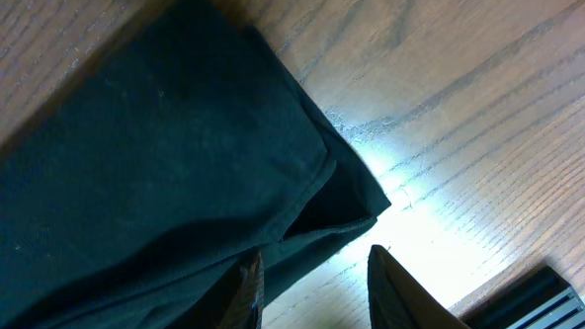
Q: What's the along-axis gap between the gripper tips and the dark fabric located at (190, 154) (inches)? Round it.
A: 3 inches
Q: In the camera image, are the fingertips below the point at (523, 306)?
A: no
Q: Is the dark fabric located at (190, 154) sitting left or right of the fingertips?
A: left
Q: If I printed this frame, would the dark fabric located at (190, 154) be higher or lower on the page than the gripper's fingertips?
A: higher
